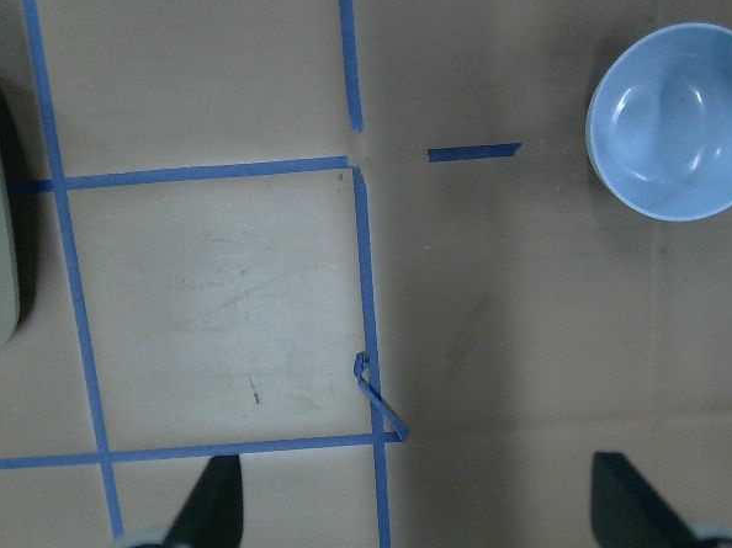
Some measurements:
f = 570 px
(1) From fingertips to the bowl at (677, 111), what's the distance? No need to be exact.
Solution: Around 396 mm.
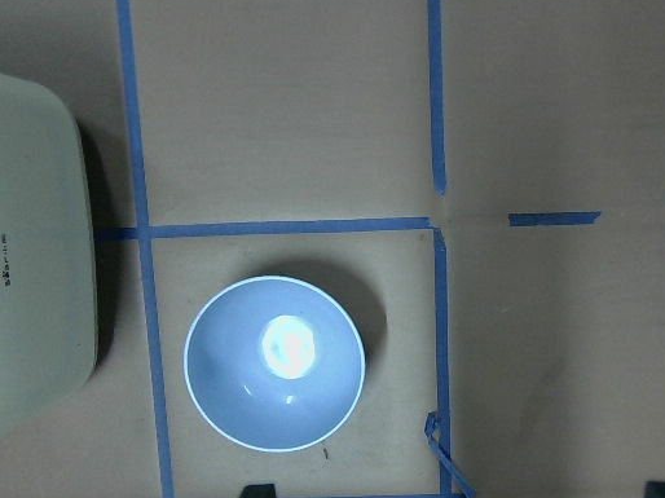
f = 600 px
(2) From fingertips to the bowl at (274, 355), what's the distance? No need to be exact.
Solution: Around 359 mm.
